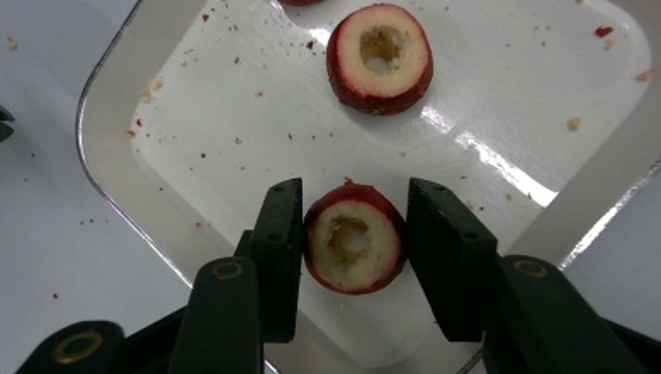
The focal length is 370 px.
(1) Estimate how far from the lens point column 17, row 24 is. (in inches) No need to be exact.
Solution: 6 in
(2) Camera-to-cored red fruit at column 352, row 252 range, in inches? No need to be exact.
Solution: 3 in
(3) What's the depth to point column 580, row 289, in inches? No need to be exact.
Solution: 4 in
